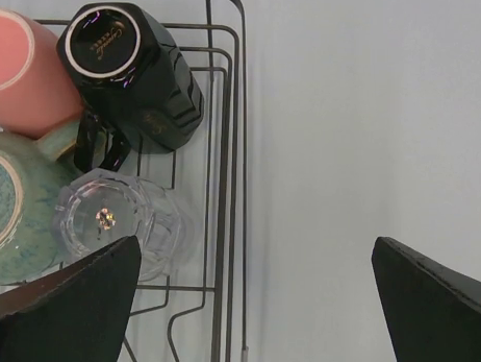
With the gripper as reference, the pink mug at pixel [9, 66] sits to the left.
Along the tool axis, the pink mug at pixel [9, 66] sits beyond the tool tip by 14 centimeters.
